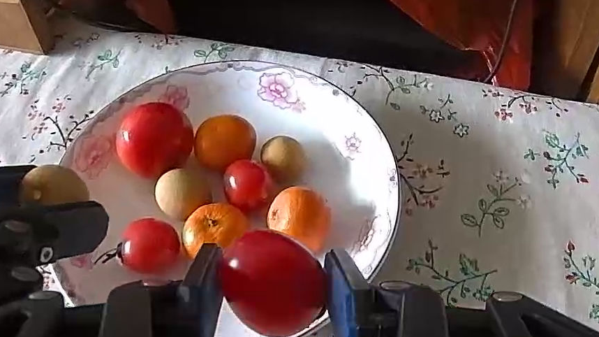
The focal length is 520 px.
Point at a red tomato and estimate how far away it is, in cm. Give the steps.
Position in the image: (272, 280)
Opposite edges: (238, 238), (306, 326)
Apparent size = sqrt((306 - 238)^2 + (326 - 238)^2) = 111 px
Actual size: about 2.9 cm
Depth = focal length * actual size / apparent size = 520 * 2.9 / 111 = 13.6 cm
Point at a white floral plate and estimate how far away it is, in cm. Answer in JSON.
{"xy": [372, 157], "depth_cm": 27.0}
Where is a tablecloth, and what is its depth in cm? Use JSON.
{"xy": [580, 184], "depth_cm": 26.9}
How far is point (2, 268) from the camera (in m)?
0.11
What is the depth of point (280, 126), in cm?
31.0
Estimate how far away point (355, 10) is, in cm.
42.9
